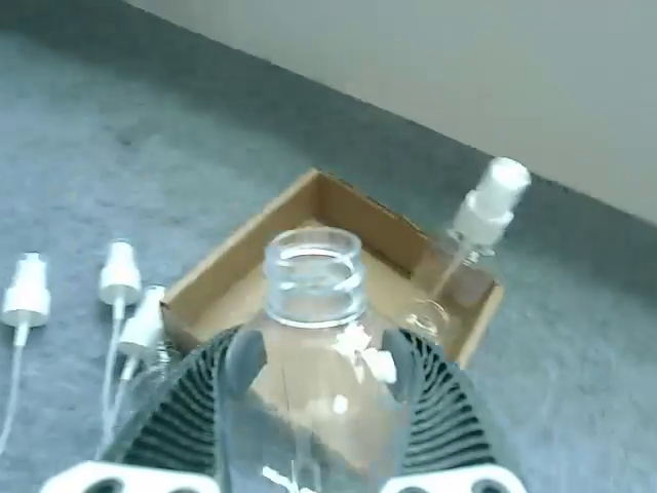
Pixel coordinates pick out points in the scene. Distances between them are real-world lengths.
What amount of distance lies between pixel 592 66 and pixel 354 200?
223mm

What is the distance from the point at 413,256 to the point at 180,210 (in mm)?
174

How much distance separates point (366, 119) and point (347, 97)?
37 millimetres

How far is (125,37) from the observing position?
45.9 centimetres

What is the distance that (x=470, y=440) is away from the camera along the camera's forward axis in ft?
0.273

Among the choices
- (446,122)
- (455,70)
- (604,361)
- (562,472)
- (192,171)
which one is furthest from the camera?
(446,122)

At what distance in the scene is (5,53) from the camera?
414 millimetres

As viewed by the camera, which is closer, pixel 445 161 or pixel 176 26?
pixel 445 161

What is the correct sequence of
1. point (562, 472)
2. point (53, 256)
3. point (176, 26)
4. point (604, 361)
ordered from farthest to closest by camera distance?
point (176, 26)
point (604, 361)
point (53, 256)
point (562, 472)

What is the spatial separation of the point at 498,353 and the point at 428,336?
0.165 feet

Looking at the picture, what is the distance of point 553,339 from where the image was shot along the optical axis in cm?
33.3

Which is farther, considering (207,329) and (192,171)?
(192,171)

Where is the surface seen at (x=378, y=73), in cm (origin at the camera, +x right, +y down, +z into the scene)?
(3.6, -16.5, 44.2)

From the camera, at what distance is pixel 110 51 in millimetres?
441

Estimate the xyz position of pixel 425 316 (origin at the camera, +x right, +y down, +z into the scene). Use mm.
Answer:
(59, 49, 322)

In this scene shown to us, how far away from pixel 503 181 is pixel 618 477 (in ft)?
0.675

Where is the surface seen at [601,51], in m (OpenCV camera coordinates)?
(0.202, -0.151, 0.360)

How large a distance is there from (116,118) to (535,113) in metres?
0.360

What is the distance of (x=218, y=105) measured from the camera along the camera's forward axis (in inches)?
16.66

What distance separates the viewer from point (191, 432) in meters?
0.085

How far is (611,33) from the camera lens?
34.8cm

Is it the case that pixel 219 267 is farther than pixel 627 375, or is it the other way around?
pixel 627 375

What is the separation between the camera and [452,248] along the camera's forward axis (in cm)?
25.1
